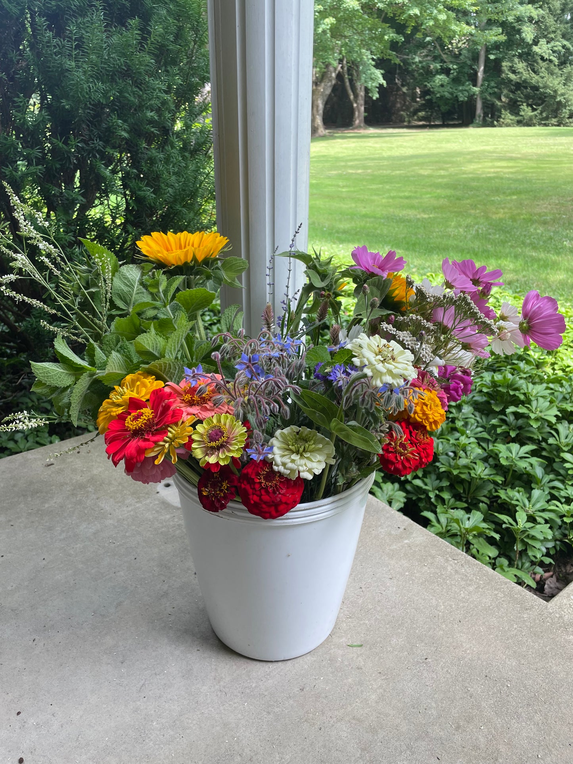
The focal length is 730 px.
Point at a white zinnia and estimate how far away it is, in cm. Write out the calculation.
Location: (383, 360)
Edges: (351, 342), (413, 377)
Span in the image = √((413 - 351)² + (377 - 342)²) = 71 px
Physical span ≈ 7.8 cm
Distance = focal length · physical span / span in the image = 730 · 7.8 / 71 = 80.2 cm
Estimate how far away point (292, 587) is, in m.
0.98
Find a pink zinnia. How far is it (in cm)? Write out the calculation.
Location: (198, 397)
Edges: (166, 384), (232, 412)
Span in the image = √((232 - 166)² + (412 - 384)²) = 72 px
Physical span ≈ 8.5 cm
Distance = focal length · physical span / span in the image = 730 · 8.5 / 72 = 86.2 cm
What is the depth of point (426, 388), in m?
0.91
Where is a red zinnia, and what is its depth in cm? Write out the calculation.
Location: (140, 427)
Edges: (112, 460), (172, 393)
Span in the image = √((172 - 112)² + (460 - 393)²) = 90 px
Physical span ≈ 10.1 cm
Distance = focal length · physical span / span in the image = 730 · 10.1 / 90 = 81.9 cm
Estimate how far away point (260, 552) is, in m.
0.94
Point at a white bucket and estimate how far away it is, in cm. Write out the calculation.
Location: (273, 569)
Edges: (202, 594), (357, 540)
Span in the image = √((357 - 202)² + (594 - 540)²) = 164 px
Physical span ≈ 22.1 cm
Distance = focal length · physical span / span in the image = 730 · 22.1 / 164 = 98.4 cm
